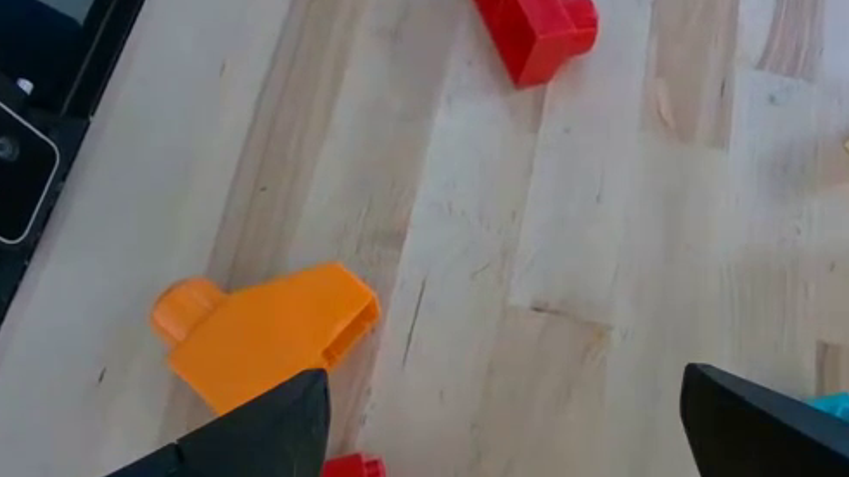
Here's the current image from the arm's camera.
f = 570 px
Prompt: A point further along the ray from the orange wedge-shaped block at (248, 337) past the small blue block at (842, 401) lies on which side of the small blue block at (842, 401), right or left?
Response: right

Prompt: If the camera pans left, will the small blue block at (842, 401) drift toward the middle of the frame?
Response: no

